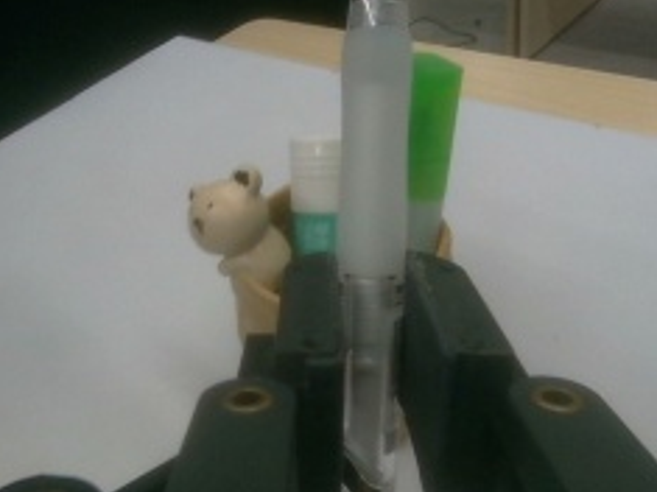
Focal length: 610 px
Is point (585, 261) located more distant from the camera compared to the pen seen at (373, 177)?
yes
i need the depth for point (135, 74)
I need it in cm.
About 53.3 cm.
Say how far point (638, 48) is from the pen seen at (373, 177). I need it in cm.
Close to 200.3 cm.
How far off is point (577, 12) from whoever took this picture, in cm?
Somewhere near 192.6 cm.
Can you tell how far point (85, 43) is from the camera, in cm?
I'd say 82.5 cm.
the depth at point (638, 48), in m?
It's about 1.786 m away.
